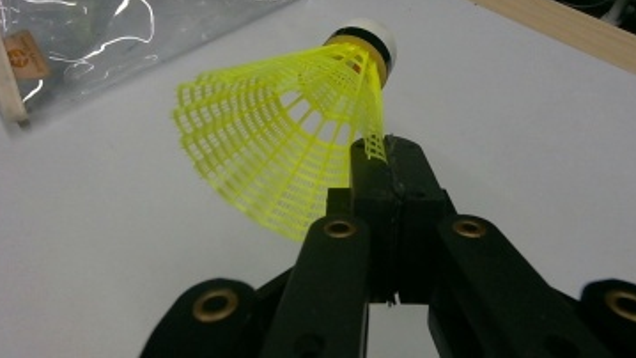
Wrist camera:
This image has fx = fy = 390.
The small brown tag located at (25, 55) and the shuttlecock located at (280, 137): which one is nearer to the camera? -> the shuttlecock
